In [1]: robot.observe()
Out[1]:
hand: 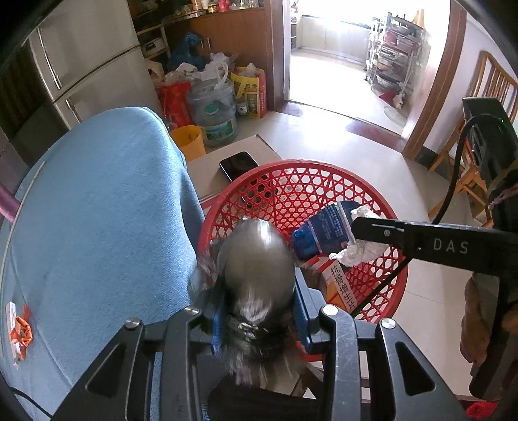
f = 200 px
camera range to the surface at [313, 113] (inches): 50
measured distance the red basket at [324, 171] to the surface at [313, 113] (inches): 50
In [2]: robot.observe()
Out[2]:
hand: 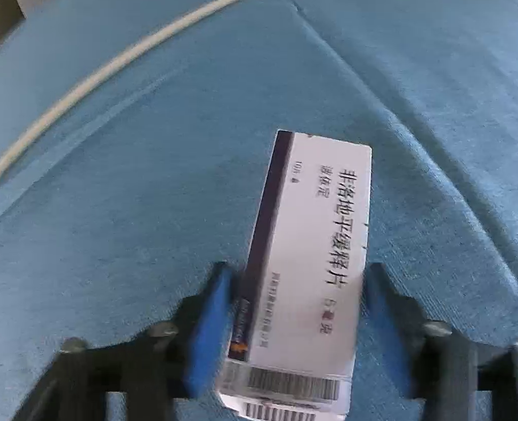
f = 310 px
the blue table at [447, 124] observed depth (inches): 6
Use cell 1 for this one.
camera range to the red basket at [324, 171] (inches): 11
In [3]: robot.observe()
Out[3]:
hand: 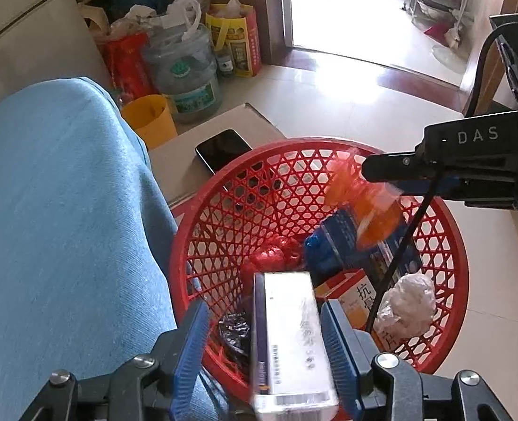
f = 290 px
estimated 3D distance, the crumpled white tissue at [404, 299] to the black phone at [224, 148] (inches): 13
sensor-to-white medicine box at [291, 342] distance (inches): 4
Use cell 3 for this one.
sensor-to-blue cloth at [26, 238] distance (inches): 7
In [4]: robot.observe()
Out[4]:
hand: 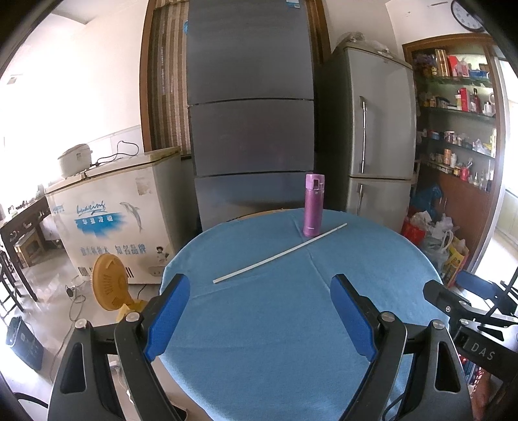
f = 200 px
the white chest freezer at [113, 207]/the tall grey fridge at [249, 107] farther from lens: white chest freezer
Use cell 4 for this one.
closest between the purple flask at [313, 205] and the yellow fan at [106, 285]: purple flask
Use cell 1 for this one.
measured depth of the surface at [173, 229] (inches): 7
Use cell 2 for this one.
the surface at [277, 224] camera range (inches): 5
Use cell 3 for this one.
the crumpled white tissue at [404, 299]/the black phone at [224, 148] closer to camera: crumpled white tissue
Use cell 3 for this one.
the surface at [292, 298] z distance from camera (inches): 4
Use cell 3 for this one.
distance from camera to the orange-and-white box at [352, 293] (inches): 9
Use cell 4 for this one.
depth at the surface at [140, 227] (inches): 40
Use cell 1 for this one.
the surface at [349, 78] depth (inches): 69
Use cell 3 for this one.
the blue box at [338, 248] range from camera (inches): 11
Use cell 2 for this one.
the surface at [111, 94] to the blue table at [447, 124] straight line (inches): 9
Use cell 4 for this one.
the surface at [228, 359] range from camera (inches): 12
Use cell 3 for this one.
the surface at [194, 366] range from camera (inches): 3
